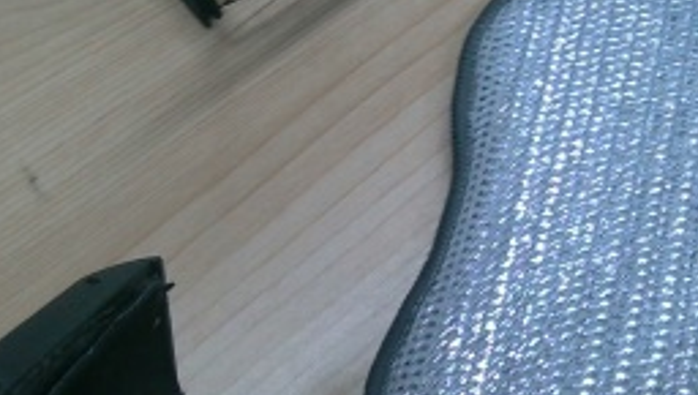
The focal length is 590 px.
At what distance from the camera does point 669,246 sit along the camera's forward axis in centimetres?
14.7

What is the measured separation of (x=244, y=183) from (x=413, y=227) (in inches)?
2.11

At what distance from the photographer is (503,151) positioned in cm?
16.1

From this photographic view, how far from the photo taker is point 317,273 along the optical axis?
0.17 meters

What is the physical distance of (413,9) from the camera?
19.9cm

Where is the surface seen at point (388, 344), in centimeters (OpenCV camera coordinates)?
(1.0, 3.8, 15.0)

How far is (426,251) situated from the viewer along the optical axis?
0.550ft

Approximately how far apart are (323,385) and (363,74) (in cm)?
9.7

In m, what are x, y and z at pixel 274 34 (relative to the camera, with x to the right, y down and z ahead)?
(-0.025, -0.054, 0.203)

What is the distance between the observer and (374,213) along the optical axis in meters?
0.17

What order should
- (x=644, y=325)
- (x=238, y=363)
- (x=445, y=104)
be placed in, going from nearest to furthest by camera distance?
1. (x=644, y=325)
2. (x=238, y=363)
3. (x=445, y=104)

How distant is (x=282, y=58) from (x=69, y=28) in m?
0.08

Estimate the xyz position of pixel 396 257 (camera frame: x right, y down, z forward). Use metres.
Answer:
(0.014, 0.017, 0.168)

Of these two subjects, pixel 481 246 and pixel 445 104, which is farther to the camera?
pixel 445 104

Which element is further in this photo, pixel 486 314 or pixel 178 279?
pixel 178 279

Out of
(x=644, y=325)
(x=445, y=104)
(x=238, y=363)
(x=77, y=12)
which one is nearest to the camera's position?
(x=644, y=325)

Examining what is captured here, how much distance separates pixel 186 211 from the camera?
18.4 cm

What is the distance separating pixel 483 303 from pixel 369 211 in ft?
0.15

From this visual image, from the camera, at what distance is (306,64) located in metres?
0.20

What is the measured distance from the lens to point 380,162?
180 millimetres

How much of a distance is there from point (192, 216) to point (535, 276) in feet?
0.34

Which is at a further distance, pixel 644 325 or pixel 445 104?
pixel 445 104

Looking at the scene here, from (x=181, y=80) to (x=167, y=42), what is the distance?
17 millimetres
